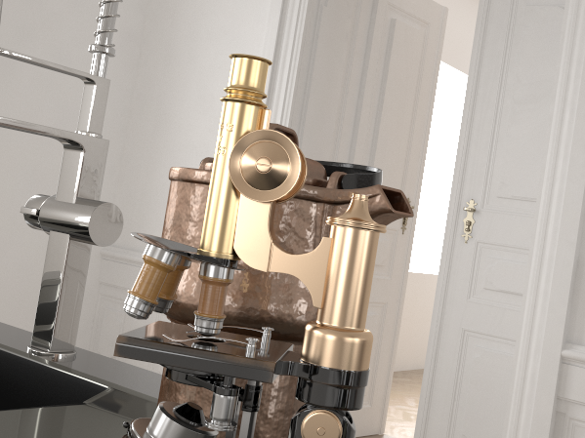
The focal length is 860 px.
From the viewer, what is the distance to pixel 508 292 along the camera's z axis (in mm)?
3774

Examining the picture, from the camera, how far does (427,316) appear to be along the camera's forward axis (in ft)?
24.4

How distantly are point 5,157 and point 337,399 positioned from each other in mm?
3741

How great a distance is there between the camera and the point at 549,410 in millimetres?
3012

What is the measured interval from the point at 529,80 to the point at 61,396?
127 inches

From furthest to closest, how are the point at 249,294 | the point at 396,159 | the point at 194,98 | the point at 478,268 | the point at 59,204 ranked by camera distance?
1. the point at 396,159
2. the point at 194,98
3. the point at 478,268
4. the point at 59,204
5. the point at 249,294

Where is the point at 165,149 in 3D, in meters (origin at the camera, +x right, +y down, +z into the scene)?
(-0.63, -0.35, 4.32)

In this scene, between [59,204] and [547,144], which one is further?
[547,144]

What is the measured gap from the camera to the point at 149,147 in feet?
14.4

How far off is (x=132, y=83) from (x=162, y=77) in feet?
0.67

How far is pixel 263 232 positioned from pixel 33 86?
3774 mm

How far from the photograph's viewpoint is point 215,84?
4163 mm

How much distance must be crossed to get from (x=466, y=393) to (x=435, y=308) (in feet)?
1.32

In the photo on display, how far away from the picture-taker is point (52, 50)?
13.4 ft

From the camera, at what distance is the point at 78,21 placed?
4170 millimetres

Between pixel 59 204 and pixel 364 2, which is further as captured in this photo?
pixel 364 2

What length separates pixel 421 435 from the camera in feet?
13.0

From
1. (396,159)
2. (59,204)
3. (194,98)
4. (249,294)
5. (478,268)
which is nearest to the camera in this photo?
(249,294)

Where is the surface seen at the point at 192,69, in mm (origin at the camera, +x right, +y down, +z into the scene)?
(-494, -741, 4263)

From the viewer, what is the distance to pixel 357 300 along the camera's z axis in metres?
0.48

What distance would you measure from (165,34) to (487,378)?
7.59ft

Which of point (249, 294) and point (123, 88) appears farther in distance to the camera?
point (123, 88)

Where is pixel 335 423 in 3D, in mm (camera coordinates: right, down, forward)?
(24, 112, 476)
